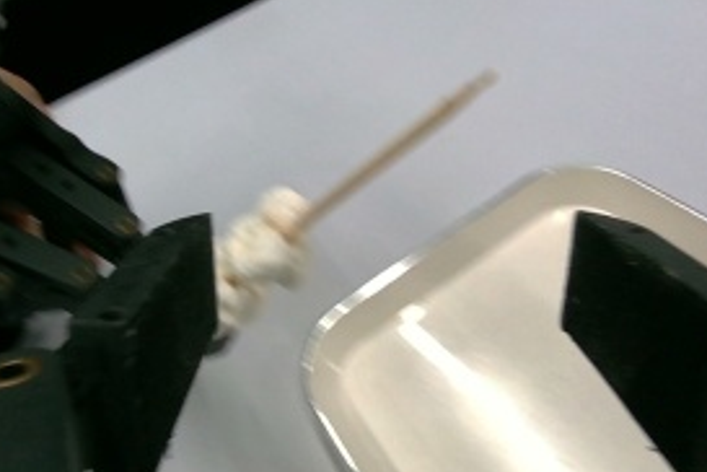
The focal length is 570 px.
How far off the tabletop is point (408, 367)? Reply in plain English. Measured up from the tabletop, point (408, 367) is at 0.0 cm.
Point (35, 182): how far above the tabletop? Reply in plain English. Point (35, 182) is 10.2 cm above the tabletop.
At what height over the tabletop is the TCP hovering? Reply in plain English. To bring its tips level with the tabletop, the hand must descend 10.8 cm.
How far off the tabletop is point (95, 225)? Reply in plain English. Point (95, 225) is 8.8 cm above the tabletop.
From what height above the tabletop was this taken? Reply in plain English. The lens's height over the tabletop is 19.2 cm.
